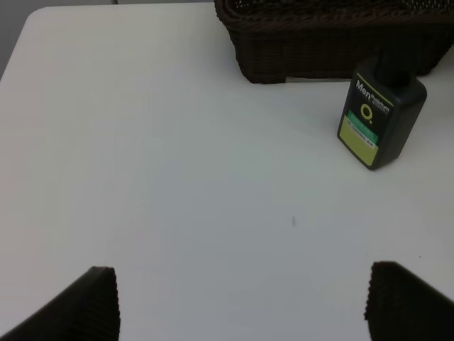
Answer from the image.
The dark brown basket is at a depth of eighteen inches.
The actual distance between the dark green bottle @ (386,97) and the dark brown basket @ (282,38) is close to six inches.
